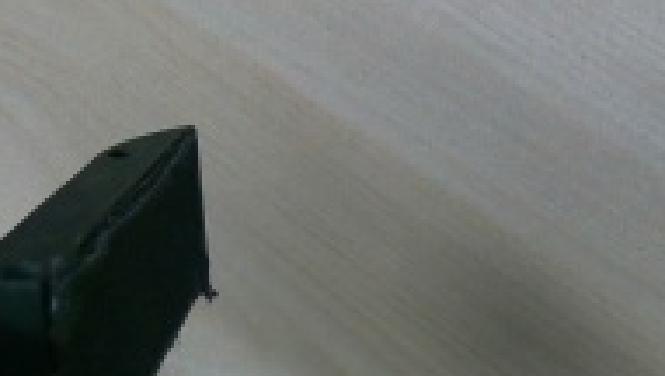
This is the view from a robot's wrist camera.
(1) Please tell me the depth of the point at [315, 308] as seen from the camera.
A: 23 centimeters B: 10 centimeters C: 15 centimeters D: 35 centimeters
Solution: C
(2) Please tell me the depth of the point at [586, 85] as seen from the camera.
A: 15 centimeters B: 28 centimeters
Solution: A
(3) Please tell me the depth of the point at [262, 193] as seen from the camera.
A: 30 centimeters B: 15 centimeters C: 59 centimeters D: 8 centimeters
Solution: B
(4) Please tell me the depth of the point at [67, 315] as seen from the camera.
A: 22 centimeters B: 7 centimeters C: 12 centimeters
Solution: B
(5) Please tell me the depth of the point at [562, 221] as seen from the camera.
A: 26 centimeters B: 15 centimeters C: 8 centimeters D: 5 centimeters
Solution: B
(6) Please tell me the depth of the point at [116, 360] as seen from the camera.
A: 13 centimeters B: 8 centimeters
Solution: B
